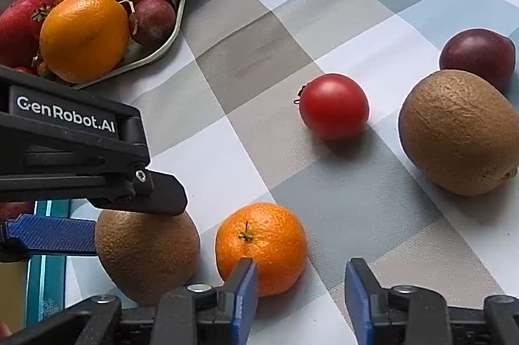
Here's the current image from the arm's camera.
- Between the tomato at x=334, y=104 and the kiwi at x=459, y=131, which has the larger pixel column number, counting from the image's left edge: the tomato at x=334, y=104 or the kiwi at x=459, y=131?
- the kiwi
- Relative to the kiwi at x=459, y=131, is the camera's pointing error a rightward one?
- no
